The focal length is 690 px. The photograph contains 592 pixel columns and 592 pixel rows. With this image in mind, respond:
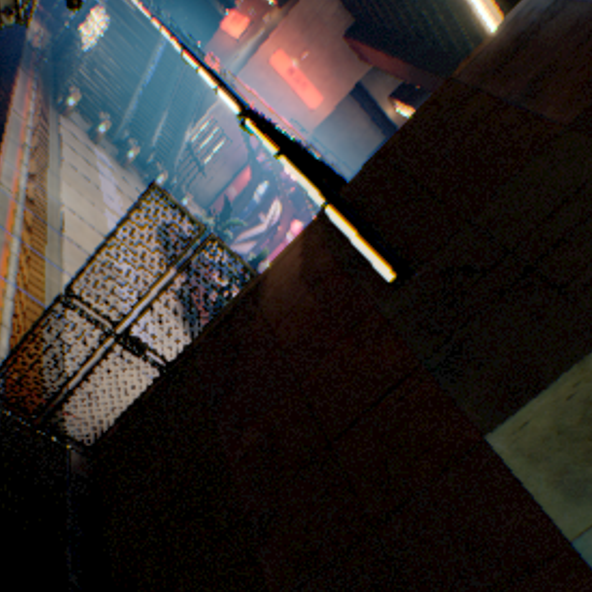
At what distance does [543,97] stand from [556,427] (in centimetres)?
505

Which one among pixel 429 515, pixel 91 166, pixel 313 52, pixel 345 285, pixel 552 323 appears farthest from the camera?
pixel 313 52

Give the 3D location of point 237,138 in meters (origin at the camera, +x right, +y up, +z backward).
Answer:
(-4.22, 10.19, -50.10)

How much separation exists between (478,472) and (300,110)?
150ft

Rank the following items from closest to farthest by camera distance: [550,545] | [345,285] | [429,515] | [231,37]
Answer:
[550,545] → [429,515] → [345,285] → [231,37]

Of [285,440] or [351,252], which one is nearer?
[285,440]

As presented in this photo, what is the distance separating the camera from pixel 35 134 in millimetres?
29920

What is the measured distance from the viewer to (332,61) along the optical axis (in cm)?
4997

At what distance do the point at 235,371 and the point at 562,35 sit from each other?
639cm

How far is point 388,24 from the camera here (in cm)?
4427

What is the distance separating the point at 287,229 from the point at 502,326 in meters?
30.1

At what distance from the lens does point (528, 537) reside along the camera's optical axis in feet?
20.1

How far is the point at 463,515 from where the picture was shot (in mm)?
6682

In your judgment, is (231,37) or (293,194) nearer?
(293,194)

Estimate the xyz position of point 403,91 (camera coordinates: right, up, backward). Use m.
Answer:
(6.82, 12.99, -51.51)

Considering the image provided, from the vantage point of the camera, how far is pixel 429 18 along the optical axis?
37.5m

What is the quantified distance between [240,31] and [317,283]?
46.2 metres

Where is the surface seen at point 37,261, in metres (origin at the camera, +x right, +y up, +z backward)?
(-7.17, 0.90, -18.95)

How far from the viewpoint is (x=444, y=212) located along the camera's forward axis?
10.0 m

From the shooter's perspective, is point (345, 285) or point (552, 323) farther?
point (345, 285)

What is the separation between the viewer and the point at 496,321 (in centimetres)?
808

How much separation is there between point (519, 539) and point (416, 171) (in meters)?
6.34

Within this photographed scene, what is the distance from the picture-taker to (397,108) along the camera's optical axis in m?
52.8
